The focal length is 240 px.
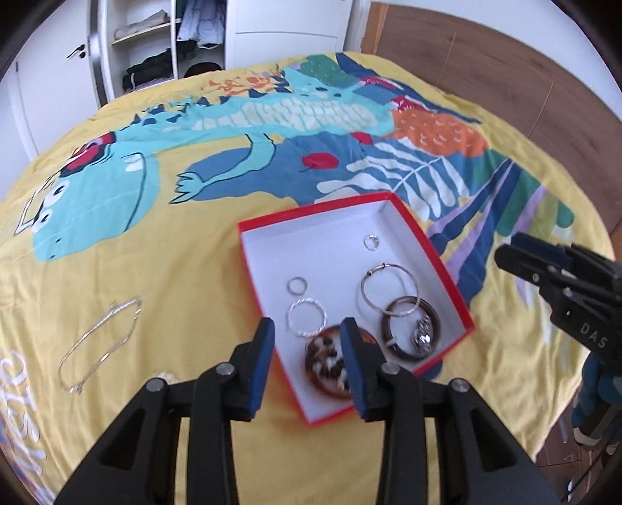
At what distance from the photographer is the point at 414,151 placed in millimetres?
441

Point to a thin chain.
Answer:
[97, 346]

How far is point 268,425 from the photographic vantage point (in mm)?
173

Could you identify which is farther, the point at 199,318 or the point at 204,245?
the point at 204,245

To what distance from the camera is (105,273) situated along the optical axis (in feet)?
0.725

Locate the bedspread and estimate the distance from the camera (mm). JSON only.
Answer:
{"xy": [163, 280], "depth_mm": 231}

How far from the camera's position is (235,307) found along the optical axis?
0.750ft

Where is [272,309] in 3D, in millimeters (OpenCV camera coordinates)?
(-35, 48, 234)

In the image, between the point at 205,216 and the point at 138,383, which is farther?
the point at 205,216

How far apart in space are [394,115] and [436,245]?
1.391 ft

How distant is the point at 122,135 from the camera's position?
1.309ft

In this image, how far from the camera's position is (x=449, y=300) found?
0.242 m

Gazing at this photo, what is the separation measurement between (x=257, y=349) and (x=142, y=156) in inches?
18.88

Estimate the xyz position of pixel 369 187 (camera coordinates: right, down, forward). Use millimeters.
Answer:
(94, -113, 341)

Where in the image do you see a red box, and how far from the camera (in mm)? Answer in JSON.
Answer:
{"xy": [440, 269], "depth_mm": 251}

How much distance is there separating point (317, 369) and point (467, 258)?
0.265m

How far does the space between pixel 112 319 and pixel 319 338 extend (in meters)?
0.232

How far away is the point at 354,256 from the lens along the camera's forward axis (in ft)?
0.913

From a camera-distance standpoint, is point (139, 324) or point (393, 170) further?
point (393, 170)

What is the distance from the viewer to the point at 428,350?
0.222 m
